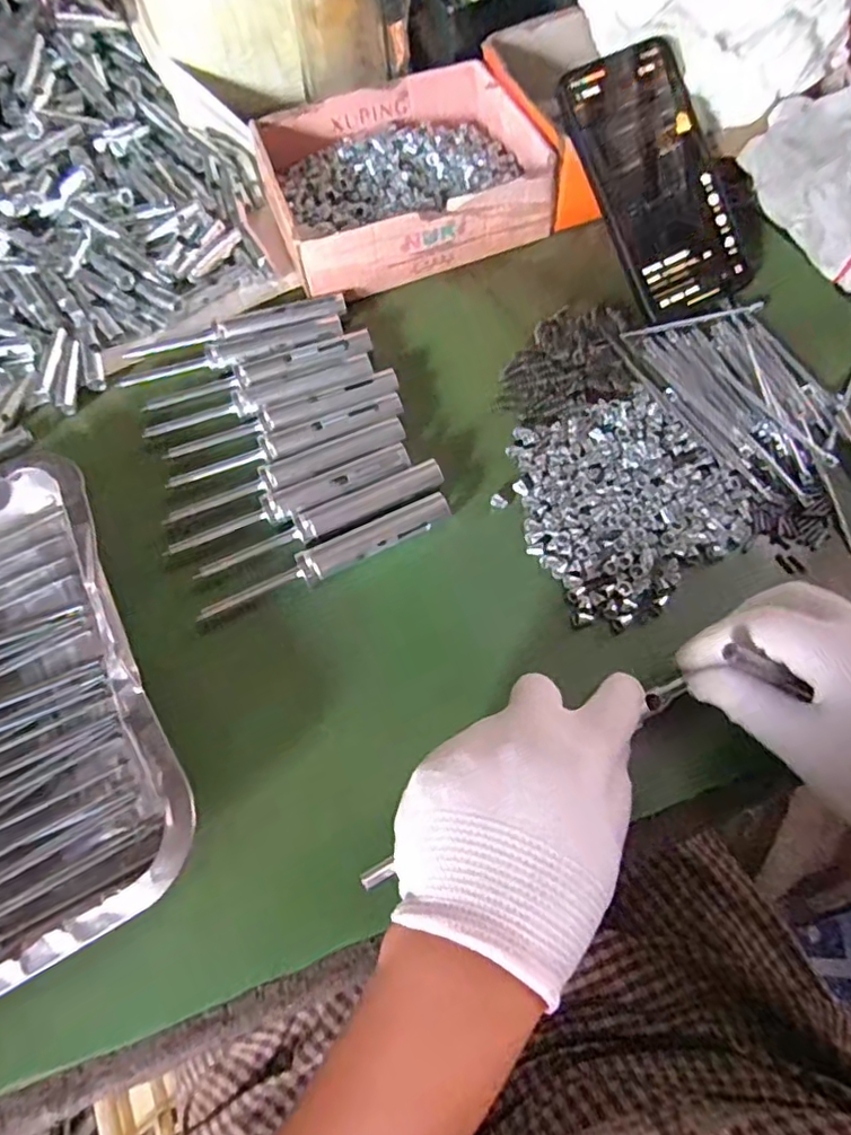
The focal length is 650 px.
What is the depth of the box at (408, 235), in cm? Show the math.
Edge pixels: (276, 224), (549, 144)
Real size across the view ≈ 19.1 cm
Size in the image = sqrt((549 - 276)^2 + (224 - 144)^2) = 284 px
Depth = focal length * real size / size in the image = 650 * 19.1 / 284 = 43.7 cm
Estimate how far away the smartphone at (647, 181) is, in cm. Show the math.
Edge pixels: (610, 54), (716, 310)
Real size across the view ≈ 17.1 cm
Size in the image = sqrt((716 - 610)^2 + (310 - 54)^2) = 277 px
Depth = focal length * real size / size in the image = 650 * 17.1 / 277 = 40.1 cm
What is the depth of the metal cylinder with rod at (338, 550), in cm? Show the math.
Edge pixels: (197, 616), (448, 505)
Real size across the view ≈ 14.9 cm
Size in the image = sqrt((448 - 197)^2 + (616 - 505)^2) = 274 px
Depth = focal length * real size / size in the image = 650 * 14.9 / 274 = 35.3 cm
